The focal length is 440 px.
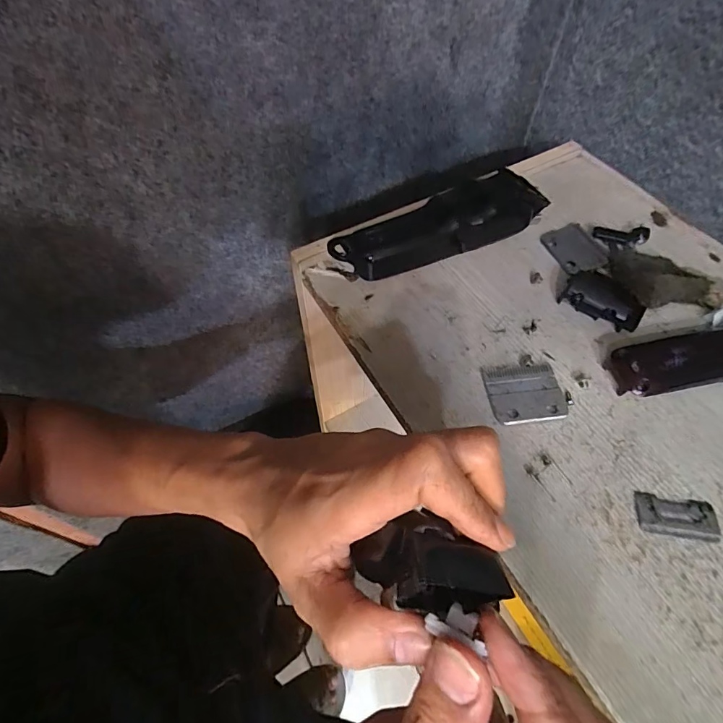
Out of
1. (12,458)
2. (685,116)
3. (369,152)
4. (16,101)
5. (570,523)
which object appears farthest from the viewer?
(369,152)

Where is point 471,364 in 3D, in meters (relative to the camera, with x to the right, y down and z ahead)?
(0.074, 0.002, 0.295)

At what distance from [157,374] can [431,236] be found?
403mm

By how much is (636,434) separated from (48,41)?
44.3 cm

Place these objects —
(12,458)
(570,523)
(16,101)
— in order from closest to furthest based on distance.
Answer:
1. (570,523)
2. (16,101)
3. (12,458)

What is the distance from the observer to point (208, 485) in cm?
24.5

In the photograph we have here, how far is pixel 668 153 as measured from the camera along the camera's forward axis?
386mm

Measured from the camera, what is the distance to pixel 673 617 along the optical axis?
21.5 cm

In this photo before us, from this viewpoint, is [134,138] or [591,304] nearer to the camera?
[591,304]

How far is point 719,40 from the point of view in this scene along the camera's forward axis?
0.324m

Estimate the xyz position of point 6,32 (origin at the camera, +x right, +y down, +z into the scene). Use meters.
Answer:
(-0.216, -0.199, 0.267)

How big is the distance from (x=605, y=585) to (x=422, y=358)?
0.161 meters

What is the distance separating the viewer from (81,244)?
0.385 meters

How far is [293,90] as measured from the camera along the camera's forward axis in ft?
1.251

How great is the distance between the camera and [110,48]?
11.72 inches

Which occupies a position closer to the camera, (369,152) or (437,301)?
(437,301)

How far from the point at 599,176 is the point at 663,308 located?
0.504 feet

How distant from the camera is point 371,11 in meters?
0.370

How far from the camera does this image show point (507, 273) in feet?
1.112

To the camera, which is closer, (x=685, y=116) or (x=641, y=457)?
(x=641, y=457)

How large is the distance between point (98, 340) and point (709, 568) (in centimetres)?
53.5

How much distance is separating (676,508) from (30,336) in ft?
1.764

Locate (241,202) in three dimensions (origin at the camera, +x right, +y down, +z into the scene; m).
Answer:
(-0.119, -0.157, 0.436)
